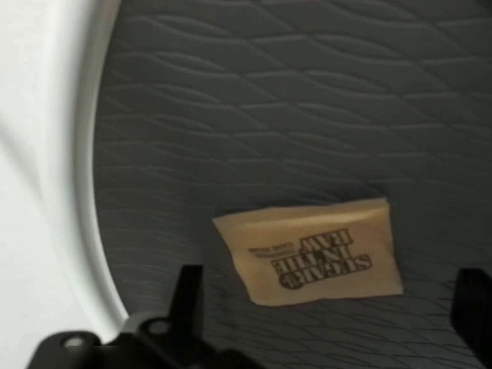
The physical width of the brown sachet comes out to 6.2cm.
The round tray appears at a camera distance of 15.7cm.
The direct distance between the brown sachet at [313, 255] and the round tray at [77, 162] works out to 9.1cm.
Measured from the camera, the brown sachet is 18.1cm away.
